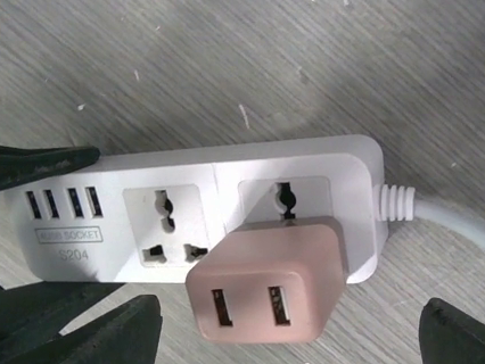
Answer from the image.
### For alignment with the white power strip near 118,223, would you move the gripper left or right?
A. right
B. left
B

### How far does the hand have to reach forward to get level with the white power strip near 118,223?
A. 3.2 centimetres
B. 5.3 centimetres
B

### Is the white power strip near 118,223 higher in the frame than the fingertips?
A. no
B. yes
B

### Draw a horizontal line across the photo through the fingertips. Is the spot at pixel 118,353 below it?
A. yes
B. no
A

